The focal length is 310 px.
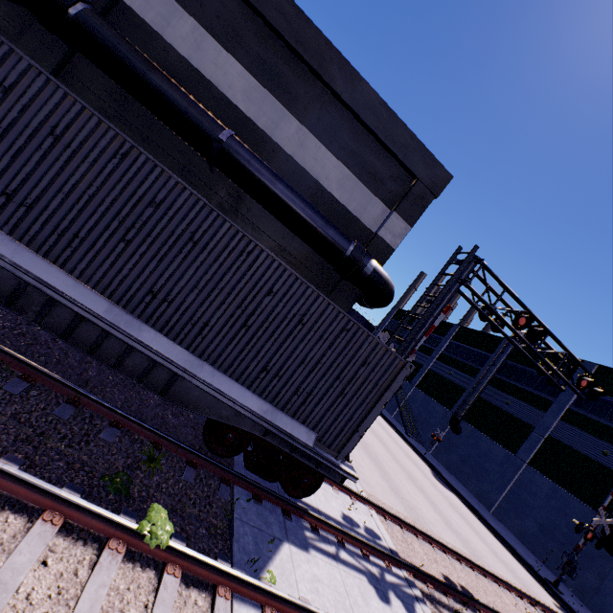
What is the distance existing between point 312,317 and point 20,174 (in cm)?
527

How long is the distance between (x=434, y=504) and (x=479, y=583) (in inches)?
237

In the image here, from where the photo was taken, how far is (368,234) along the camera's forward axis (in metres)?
11.1

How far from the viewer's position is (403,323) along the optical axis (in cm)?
1109

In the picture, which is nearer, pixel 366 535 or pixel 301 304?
pixel 301 304

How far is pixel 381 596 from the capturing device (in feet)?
20.3

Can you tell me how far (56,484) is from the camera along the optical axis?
12.7 feet

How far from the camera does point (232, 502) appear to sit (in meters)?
5.72

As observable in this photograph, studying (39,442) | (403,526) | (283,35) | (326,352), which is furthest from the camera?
(403,526)

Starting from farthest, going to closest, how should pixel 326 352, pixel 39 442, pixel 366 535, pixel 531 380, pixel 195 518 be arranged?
pixel 531 380
pixel 366 535
pixel 326 352
pixel 195 518
pixel 39 442

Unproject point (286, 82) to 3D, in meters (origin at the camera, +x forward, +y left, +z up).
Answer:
(9.82, 0.63, 7.17)

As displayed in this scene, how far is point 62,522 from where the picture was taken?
136 inches

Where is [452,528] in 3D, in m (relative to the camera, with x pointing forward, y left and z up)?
(14.78, -7.04, -10.69)

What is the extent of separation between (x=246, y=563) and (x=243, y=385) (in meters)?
2.75

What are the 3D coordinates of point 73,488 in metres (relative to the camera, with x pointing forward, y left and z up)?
(3.91, 2.98, -2.32)

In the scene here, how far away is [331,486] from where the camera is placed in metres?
9.09

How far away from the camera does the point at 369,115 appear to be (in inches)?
405

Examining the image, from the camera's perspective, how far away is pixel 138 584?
3.52m

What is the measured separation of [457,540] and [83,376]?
16.1 m

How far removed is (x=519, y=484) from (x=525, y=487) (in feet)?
1.48

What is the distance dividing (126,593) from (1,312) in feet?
18.7

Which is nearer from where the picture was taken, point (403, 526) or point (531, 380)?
point (403, 526)
